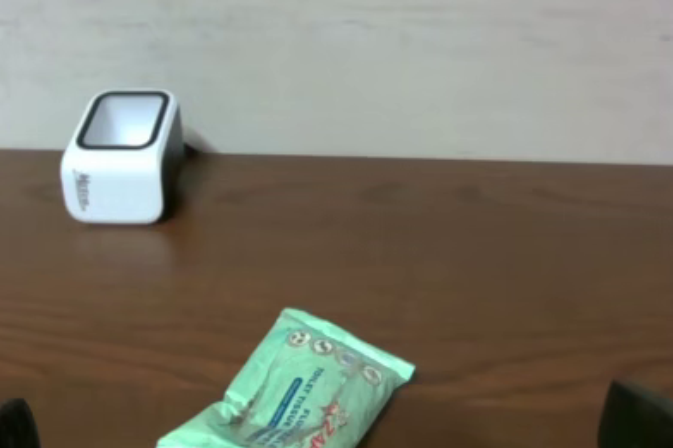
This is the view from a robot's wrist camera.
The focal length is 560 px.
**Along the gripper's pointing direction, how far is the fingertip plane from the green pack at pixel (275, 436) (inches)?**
4.9 inches

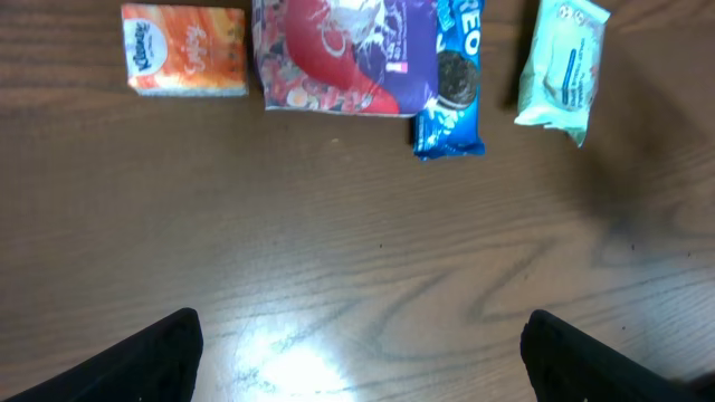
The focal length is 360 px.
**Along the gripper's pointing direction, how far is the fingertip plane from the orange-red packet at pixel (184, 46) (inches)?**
7.1 inches

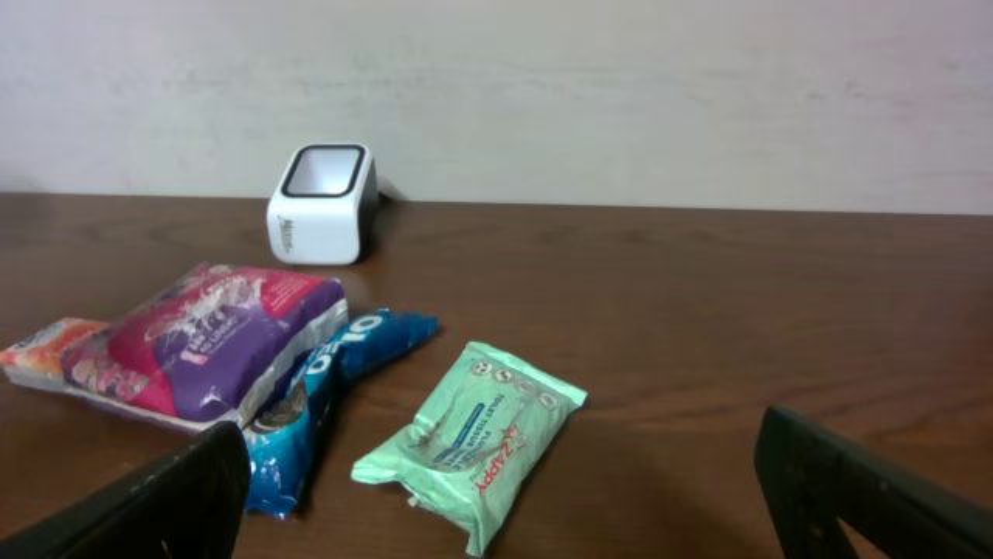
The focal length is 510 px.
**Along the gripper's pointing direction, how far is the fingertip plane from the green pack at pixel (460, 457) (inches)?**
4.9 inches

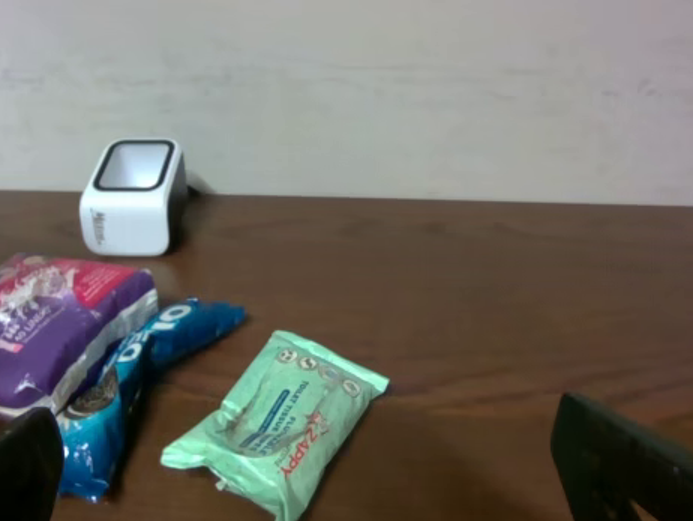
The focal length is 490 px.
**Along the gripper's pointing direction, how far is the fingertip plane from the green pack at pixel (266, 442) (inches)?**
4.9 inches

